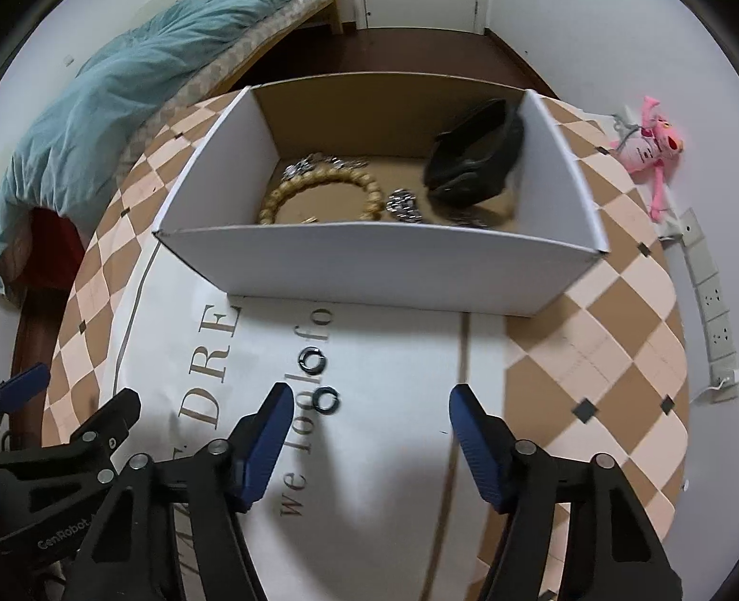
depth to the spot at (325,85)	14 centimetres.
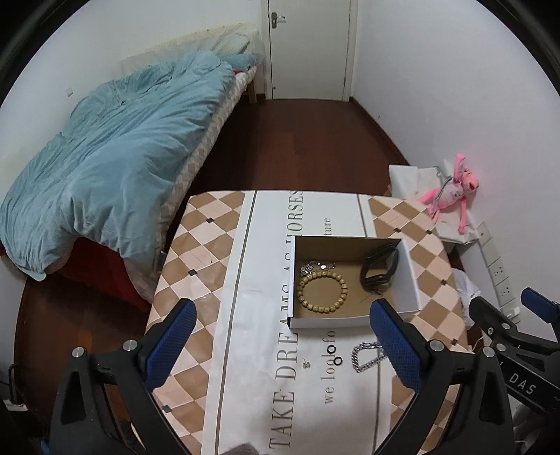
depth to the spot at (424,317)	29 centimetres.
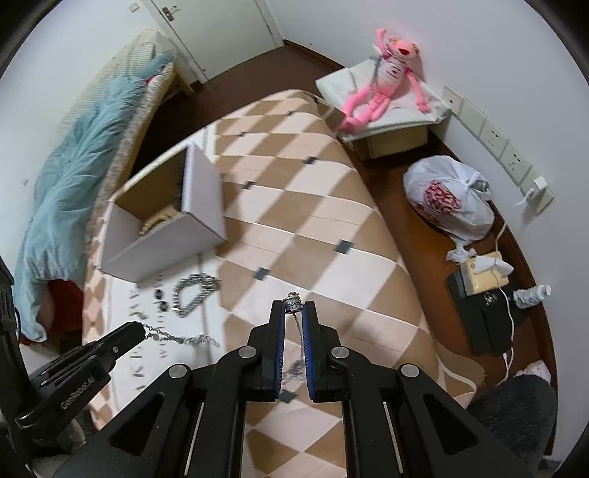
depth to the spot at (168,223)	20 centimetres.
